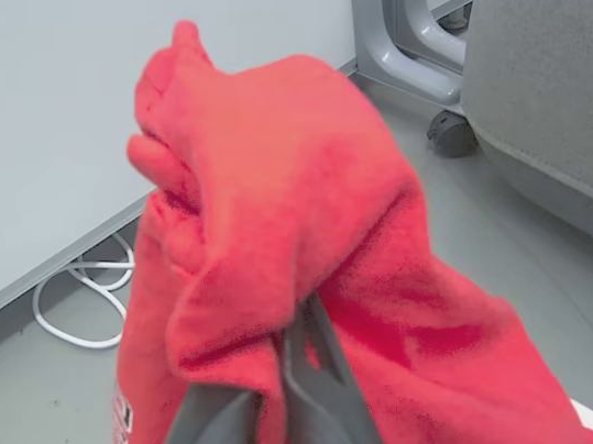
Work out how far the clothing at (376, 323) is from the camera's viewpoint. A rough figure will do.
10 cm.
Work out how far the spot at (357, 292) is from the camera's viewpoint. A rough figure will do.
10 cm.
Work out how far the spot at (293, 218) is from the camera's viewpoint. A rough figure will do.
8 cm.
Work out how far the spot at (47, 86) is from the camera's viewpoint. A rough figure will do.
49 cm.
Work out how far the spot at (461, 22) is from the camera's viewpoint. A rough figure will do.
83 cm.
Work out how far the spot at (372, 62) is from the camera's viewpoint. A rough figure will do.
73 cm.
